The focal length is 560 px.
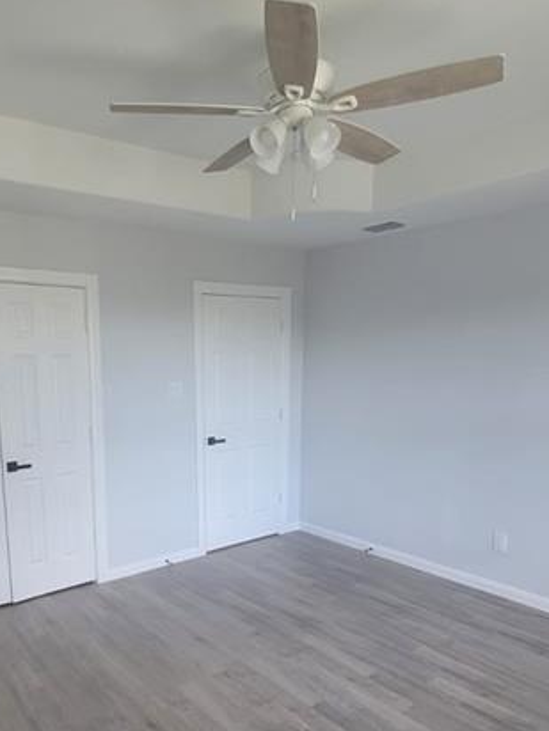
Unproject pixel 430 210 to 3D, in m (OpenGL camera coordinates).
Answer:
(0.92, 0.90, -3.84)

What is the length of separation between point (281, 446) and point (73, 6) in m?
3.62

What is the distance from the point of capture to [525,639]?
10.5ft

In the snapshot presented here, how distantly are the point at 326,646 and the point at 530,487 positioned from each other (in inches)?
67.0

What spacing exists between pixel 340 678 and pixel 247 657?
508 millimetres

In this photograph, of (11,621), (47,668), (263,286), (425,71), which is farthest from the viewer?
(263,286)

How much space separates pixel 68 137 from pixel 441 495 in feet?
11.0

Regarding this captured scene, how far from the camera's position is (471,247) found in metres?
4.12

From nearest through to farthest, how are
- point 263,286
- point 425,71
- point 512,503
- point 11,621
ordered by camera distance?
point 425,71
point 11,621
point 512,503
point 263,286

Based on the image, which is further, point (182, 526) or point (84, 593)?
point (182, 526)

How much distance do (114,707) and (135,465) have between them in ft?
6.18

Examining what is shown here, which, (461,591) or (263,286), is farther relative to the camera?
(263,286)

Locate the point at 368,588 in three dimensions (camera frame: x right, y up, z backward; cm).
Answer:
(66, -161, -386)

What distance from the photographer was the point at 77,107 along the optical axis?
281 centimetres

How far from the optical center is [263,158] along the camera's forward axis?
7.37 ft

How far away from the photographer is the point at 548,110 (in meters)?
3.13

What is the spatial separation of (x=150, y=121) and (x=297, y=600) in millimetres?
2960

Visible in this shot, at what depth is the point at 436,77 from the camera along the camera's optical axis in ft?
6.67

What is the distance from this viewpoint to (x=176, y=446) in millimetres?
4225

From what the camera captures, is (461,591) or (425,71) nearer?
(425,71)

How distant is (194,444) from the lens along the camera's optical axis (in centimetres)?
434

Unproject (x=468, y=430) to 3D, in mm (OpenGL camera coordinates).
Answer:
(1311, -501, -4065)

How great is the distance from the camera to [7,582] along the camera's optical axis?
130 inches
